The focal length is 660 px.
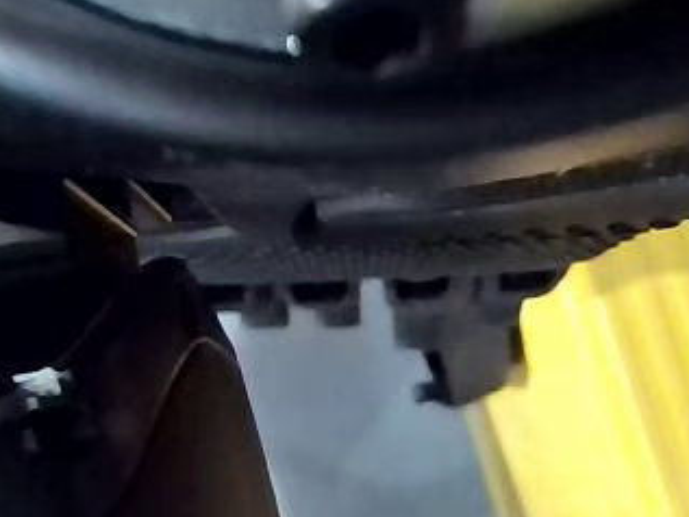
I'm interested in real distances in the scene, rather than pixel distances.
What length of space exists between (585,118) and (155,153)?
1.59 inches

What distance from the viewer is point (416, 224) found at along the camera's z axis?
0.270ft

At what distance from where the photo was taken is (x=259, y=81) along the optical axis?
0.199 ft

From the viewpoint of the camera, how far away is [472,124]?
6.4cm

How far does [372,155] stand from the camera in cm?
6.6

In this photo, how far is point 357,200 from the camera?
2.94 inches

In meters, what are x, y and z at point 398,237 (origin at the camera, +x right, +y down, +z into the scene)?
(0.007, -0.002, 0.086)

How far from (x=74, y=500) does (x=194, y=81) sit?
0.037 meters

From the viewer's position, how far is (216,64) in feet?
0.197

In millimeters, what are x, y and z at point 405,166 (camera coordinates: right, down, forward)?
(6, -9, 67)

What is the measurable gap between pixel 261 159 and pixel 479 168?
2.1 cm

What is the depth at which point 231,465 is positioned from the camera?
0.237ft

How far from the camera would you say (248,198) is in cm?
7.5

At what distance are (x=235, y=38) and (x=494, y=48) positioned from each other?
22 mm

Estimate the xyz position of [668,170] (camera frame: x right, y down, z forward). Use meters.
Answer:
(0.034, -0.009, 0.074)

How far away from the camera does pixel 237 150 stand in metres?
0.064

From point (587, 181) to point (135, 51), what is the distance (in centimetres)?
4.7
